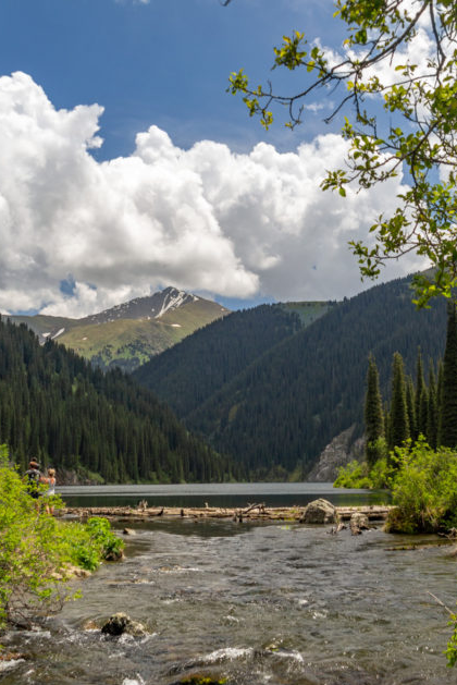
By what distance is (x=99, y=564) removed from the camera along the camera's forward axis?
26522mm

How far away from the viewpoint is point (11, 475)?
14874 millimetres

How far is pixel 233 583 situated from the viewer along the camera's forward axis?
21828 millimetres

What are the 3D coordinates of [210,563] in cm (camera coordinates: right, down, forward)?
(-79, 1008, 2694)

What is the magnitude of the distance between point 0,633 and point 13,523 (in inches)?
127

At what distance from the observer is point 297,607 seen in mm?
17616

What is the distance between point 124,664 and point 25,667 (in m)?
2.04

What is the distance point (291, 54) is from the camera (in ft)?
15.0

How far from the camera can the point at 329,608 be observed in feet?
57.0

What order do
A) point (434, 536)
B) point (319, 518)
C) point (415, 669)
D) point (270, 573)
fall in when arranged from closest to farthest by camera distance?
point (415, 669) → point (270, 573) → point (434, 536) → point (319, 518)

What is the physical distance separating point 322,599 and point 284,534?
21.4 m

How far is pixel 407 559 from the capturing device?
25860mm

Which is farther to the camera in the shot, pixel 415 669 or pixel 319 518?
pixel 319 518

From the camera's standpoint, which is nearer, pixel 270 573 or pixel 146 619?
pixel 146 619

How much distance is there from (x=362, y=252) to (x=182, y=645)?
477 inches

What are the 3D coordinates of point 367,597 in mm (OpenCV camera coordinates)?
(4429, 8078, 18621)

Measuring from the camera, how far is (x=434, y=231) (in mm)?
4683

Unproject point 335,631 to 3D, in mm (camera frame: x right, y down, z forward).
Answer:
(2708, 7231, 14756)

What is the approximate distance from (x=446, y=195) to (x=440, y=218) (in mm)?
188

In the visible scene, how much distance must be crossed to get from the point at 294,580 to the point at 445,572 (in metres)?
5.67

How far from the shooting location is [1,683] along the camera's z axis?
1145 centimetres

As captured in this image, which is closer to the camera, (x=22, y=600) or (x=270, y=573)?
(x=22, y=600)

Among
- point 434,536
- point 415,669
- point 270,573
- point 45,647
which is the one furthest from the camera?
point 434,536
